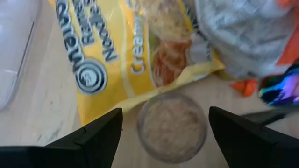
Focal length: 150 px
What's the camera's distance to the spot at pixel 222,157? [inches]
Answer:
5.0
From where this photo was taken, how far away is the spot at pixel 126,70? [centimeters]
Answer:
10.1
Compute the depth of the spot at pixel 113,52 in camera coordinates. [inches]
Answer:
3.9
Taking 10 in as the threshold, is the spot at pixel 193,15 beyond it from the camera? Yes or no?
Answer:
No
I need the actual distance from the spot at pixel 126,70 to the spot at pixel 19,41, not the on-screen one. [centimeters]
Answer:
14.4
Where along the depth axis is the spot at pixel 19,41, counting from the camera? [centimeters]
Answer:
16.1
